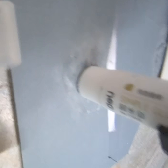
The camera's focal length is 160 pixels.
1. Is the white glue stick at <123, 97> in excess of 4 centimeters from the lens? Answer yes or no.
Yes.
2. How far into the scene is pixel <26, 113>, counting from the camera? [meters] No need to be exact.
Roughly 0.10 meters.
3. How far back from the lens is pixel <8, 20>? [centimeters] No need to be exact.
Roughly 8 centimeters.
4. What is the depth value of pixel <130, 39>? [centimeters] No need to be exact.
Roughly 16 centimeters.
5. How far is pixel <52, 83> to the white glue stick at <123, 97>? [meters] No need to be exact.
Roughly 0.04 meters.
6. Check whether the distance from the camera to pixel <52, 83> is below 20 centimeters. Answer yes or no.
Yes.
